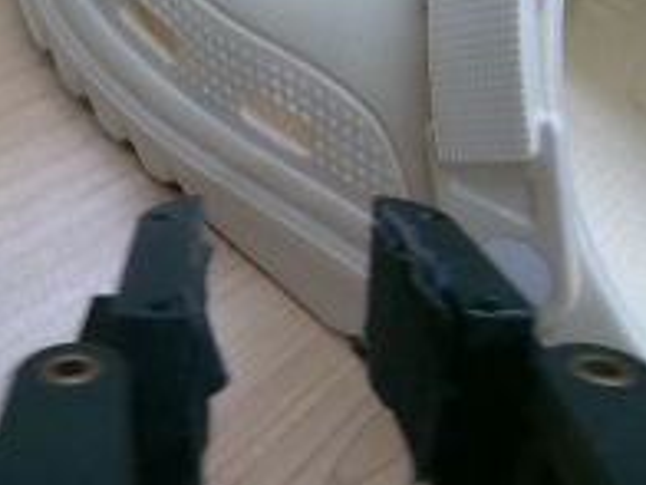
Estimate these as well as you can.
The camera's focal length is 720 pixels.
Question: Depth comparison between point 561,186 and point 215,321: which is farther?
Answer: Point 215,321 is farther.

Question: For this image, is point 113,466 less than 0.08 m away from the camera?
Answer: Yes

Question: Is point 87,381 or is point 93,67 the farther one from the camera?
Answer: Point 93,67, I'd say.

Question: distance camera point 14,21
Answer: 0.181 m.

